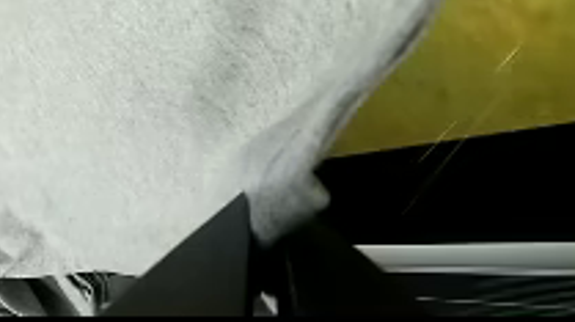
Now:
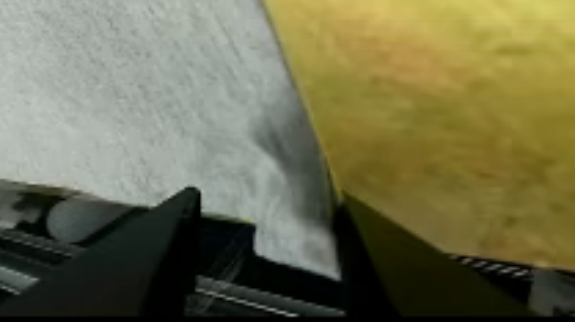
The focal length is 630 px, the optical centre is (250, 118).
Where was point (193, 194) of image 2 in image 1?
on the gripper
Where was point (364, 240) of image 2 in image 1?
on the gripper
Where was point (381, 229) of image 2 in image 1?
on the gripper
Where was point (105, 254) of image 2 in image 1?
on the gripper
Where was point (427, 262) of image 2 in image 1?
on the gripper
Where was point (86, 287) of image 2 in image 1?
on the gripper
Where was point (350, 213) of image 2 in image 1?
on the gripper
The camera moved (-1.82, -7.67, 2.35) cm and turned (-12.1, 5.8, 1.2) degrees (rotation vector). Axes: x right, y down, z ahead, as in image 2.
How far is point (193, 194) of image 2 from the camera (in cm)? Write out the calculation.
Same point in image 1: it moves with the camera, so can't triangulate
Depth by eye ≈ 16.1 cm
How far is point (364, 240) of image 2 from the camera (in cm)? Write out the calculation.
Same point in image 1: it moves with the camera, so can't triangulate
Depth by eye ≈ 12.9 cm
